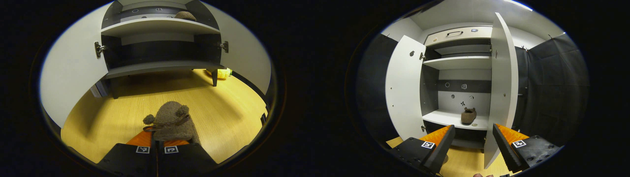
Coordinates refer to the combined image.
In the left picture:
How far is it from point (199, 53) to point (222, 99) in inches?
13.27

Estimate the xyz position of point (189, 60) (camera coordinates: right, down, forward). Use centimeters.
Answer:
(14.0, -14.3, 29.9)

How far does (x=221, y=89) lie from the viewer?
0.976 feet

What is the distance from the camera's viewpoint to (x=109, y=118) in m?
0.216

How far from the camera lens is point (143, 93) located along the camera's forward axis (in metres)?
0.325

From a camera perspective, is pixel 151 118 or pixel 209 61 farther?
pixel 209 61

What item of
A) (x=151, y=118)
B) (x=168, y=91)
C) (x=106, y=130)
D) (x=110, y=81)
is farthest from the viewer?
(x=168, y=91)

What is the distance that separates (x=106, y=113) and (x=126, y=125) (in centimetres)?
10.7

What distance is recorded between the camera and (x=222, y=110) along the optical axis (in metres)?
0.198

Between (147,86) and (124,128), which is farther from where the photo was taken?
(147,86)

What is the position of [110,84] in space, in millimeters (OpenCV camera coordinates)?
(-188, -23, 277)

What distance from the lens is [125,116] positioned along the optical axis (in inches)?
8.99

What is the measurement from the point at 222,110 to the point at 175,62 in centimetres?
26.3

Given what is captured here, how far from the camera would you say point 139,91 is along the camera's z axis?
34.5 centimetres

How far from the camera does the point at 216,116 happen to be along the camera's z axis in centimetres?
18.3

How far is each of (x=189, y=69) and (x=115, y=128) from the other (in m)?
0.586

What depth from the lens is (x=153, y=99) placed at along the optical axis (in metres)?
0.291
